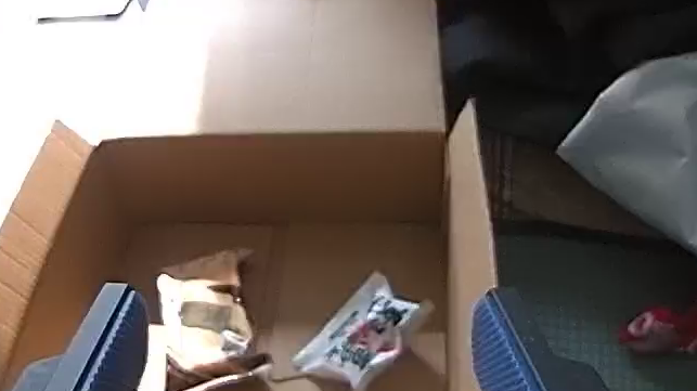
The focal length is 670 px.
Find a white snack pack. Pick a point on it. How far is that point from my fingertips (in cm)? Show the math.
Where the fingertips would meet: at (318, 306), depth ≈ 12.9 cm
White snack pack: at (362, 331), depth ≈ 36.3 cm
Forward = object depth - fingertip depth = 36.3 - 12.9 = 23.4 cm
Right of the fingertips ≈ 2.7 cm
Down from the fingertips ≈ 8.1 cm
Distance = √(forward² + right² + down²) = √(23.4² + 2.7² + 8.1²) = 24.9 cm
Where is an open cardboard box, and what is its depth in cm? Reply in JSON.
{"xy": [465, 250], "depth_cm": 32.1}
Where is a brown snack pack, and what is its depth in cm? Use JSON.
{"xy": [205, 326], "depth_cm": 38.7}
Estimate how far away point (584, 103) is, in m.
0.388
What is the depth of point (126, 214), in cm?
47.0
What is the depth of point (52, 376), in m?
0.089
